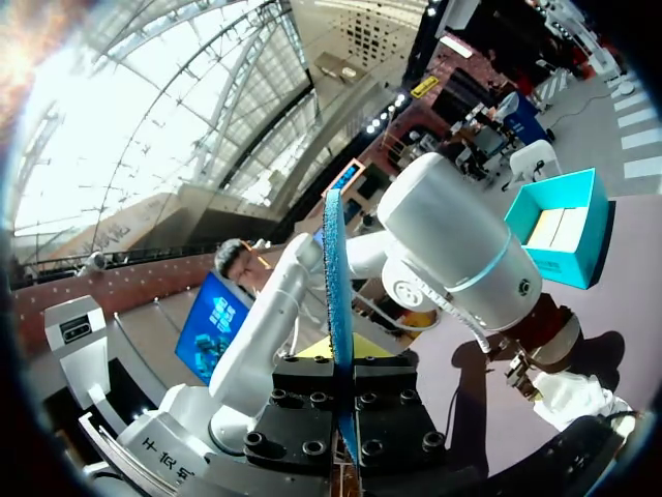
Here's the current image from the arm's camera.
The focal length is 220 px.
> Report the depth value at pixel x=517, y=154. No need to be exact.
99cm.
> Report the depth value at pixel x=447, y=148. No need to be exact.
337cm.
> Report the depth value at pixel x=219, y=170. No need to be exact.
449cm.
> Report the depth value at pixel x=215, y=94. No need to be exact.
304cm.
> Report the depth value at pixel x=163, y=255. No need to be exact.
327cm.
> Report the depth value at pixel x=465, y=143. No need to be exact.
318cm.
